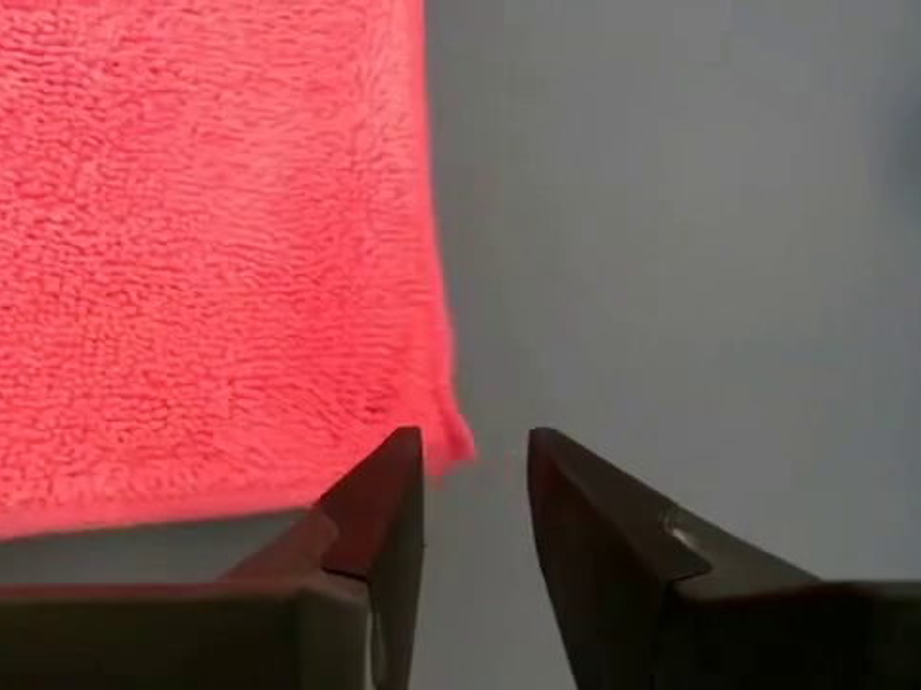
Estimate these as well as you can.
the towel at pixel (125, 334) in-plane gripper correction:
Left 2.6 in, up 0.7 in
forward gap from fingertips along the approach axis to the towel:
0.6 in
